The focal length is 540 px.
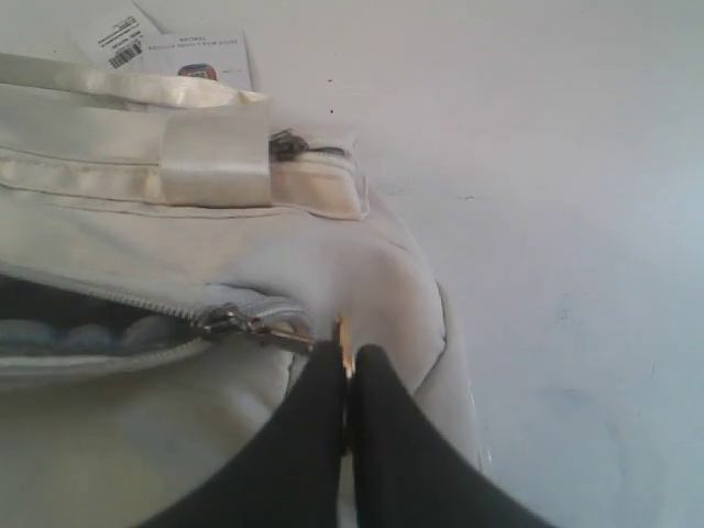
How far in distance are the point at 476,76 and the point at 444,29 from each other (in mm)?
40

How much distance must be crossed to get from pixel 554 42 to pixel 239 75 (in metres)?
0.217

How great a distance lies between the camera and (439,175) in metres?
0.347

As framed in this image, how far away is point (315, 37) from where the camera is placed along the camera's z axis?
0.368m

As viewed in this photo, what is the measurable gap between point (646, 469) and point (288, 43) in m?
0.341

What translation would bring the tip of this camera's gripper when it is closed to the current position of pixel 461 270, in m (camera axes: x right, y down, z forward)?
(0.068, -0.014, 0.214)

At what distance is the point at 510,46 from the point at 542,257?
5.74 inches

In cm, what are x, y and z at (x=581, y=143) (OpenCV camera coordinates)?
(14.9, -6.4, 35.5)

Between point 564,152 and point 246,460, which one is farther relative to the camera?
point 564,152

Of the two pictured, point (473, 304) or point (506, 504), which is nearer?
point (506, 504)

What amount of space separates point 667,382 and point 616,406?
0.113 feet

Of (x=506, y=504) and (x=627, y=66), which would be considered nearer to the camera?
(x=506, y=504)

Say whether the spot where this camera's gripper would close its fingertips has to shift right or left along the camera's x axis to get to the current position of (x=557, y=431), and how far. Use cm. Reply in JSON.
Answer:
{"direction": "right", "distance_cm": 11.9}

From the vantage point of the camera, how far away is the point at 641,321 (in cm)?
33.0

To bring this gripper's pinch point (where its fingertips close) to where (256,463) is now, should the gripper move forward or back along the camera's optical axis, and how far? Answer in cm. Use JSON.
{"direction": "back", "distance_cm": 4.8}

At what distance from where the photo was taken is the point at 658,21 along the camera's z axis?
1.233 ft

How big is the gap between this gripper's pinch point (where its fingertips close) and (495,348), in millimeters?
224

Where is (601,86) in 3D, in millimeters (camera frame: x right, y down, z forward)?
(166, -103, 364)

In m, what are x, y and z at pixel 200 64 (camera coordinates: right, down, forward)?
(-0.105, -0.124, 0.382)

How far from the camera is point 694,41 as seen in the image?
37.3cm

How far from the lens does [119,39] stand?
39.0 centimetres

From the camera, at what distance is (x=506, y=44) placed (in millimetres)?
369

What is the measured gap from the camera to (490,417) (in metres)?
0.315

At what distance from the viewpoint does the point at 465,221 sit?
0.341m
